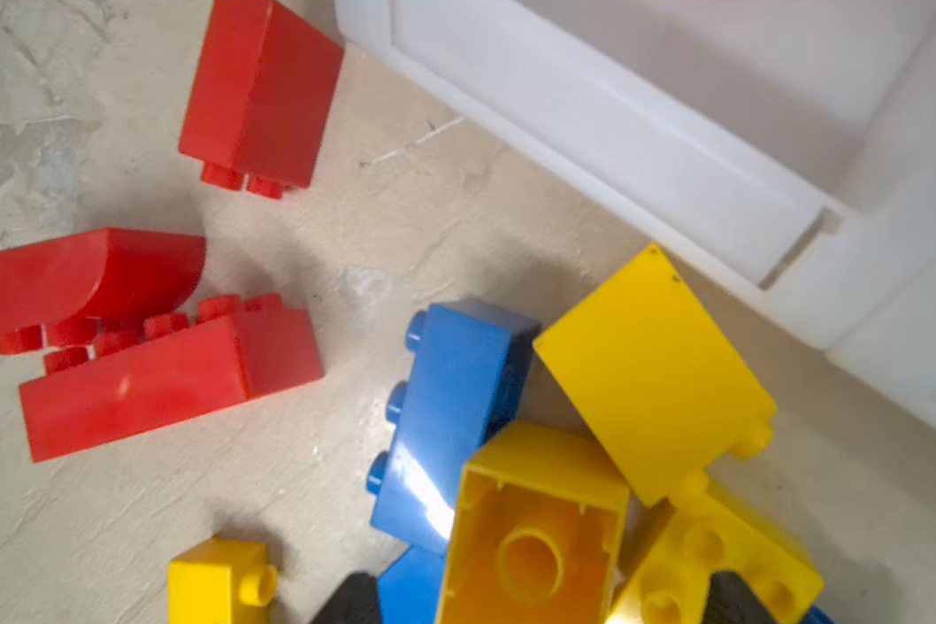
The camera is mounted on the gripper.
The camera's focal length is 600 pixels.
Q: Which side of the blue block at (472, 342) is the midpoint between the yellow brick at (672, 402) and the blue block at (472, 342), right or left?
Options: left | right
A: right
Q: To put a marker next to the yellow brick at (672, 402) on the side nearest the blue block at (472, 342), should it go on the right or left of the yellow brick at (672, 402) in the photo?
Options: left | right
A: left
